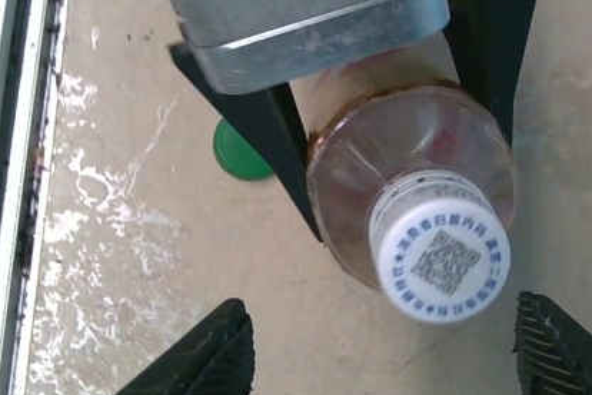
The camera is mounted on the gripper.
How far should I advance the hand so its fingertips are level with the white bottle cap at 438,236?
Close to 0.025 m.
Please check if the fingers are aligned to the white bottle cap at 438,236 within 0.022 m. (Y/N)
Y
